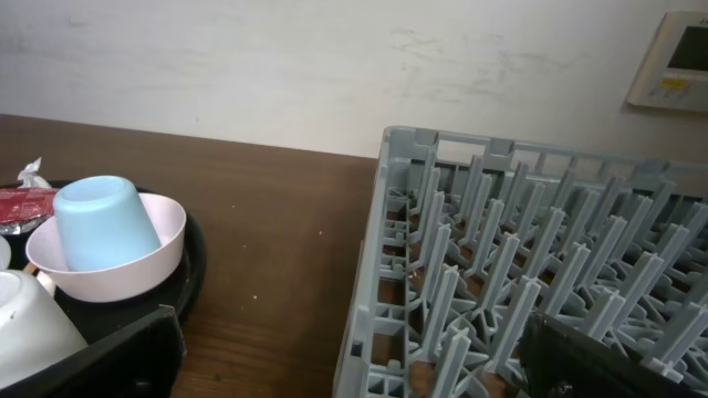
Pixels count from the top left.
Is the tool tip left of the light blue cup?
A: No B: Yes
A: No
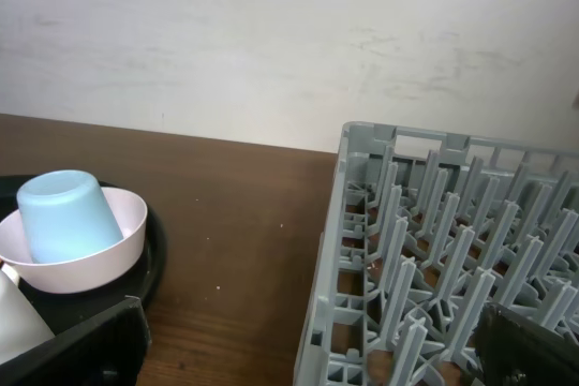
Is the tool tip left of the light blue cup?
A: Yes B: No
B: No
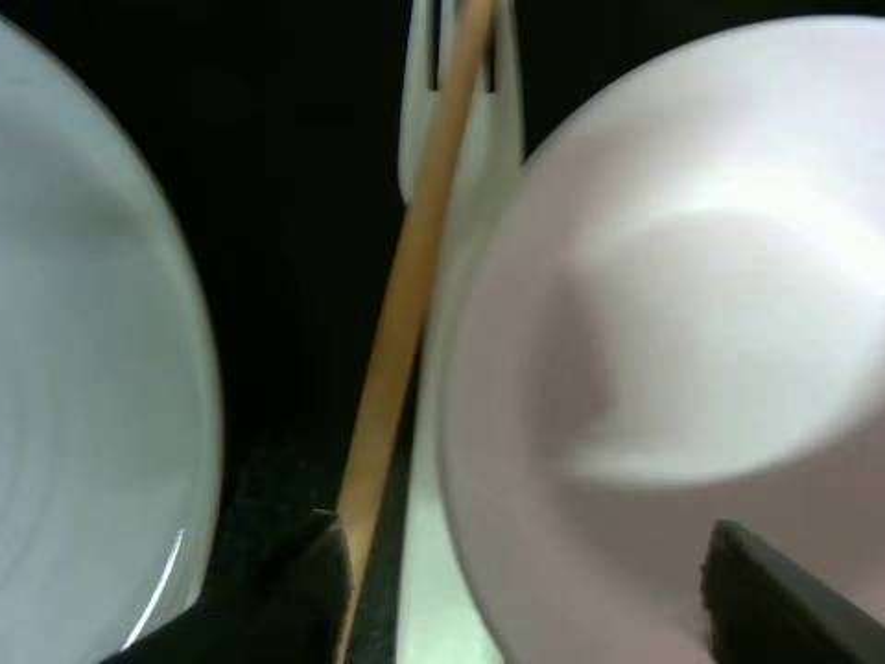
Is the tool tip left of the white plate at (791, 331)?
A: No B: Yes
B: Yes
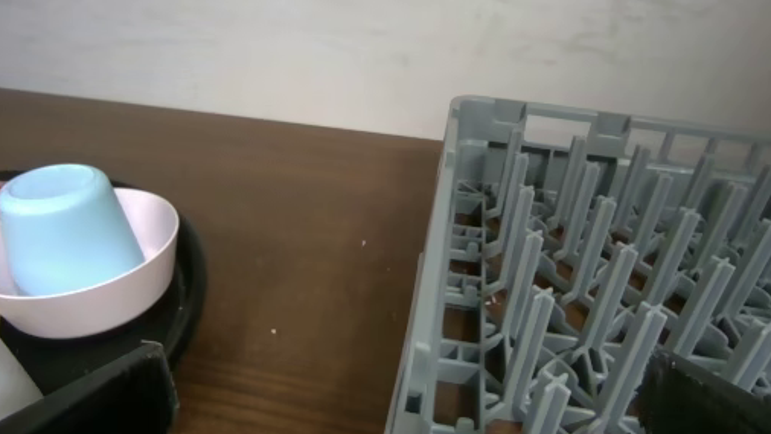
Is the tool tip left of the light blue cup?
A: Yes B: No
B: No
